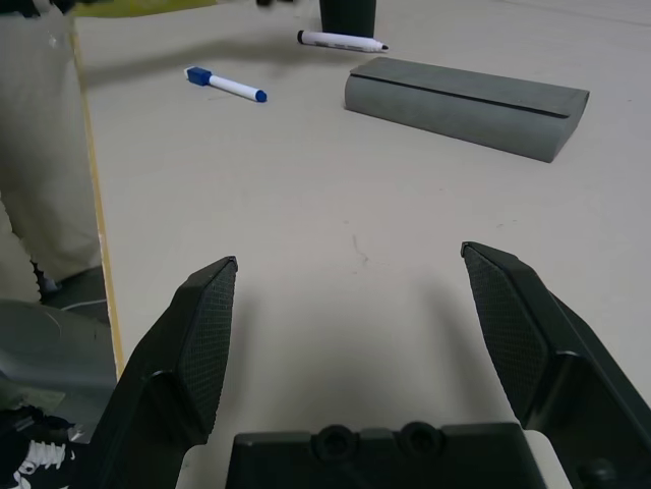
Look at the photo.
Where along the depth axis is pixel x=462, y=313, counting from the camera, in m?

0.171 m.

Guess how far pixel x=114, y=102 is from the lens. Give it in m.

0.352 m.

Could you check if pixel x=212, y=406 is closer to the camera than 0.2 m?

Yes.

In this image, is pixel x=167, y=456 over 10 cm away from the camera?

No.

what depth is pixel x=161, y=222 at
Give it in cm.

21.8 cm.

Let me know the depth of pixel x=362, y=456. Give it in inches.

2.4 in.

